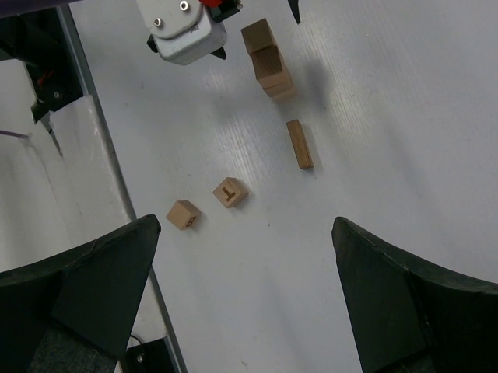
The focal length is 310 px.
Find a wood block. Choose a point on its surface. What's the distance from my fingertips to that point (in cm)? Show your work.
Where the fingertips would meet: at (244, 223), depth ≈ 14.9 cm
Wood block: at (184, 214), depth ≈ 41.7 cm
Forward = object depth - fingertip depth = 41.7 - 14.9 = 26.8 cm
Right of the fingertips ≈ -9.2 cm
Down from the fingertips ≈ 2.1 cm
Distance = √(forward² + right² + down²) = √(26.8² + (-9.2)² + 2.1²) = 28.4 cm
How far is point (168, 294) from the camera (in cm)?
45.5
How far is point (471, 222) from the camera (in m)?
0.342
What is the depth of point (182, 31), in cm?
18.1
